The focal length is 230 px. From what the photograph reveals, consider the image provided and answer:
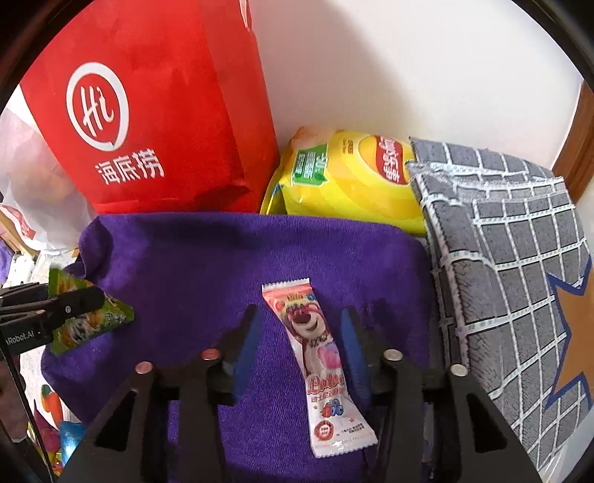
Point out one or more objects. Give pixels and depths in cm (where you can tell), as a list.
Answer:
- pink bear snack bar (319, 364): 12.6 cm
- grey checked cloth (512, 252)
- yellow chip bag (353, 182): 17.4 cm
- purple towel (223, 267): 18.1 cm
- red tote bag (149, 111): 10.1 cm

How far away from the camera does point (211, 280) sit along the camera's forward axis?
0.176 metres

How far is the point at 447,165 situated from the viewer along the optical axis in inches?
6.35

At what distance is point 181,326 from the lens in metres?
0.157

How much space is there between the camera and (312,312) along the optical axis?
149 millimetres

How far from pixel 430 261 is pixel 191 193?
194mm

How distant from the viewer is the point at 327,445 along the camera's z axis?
0.093 metres

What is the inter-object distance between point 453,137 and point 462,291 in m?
0.218

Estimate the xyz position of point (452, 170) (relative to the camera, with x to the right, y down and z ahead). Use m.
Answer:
(0.133, -0.072, 0.160)

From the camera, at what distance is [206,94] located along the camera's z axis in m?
0.095

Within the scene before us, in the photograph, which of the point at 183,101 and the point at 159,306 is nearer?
the point at 183,101

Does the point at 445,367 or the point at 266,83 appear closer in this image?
the point at 445,367

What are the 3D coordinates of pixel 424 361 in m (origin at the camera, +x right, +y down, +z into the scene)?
(0.070, 0.062, 0.106)

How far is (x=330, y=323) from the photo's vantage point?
15.1 centimetres

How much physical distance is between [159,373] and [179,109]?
0.448 feet

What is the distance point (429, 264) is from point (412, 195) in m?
0.060

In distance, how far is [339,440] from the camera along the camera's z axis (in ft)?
0.303

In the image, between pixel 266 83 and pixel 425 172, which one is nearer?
pixel 425 172
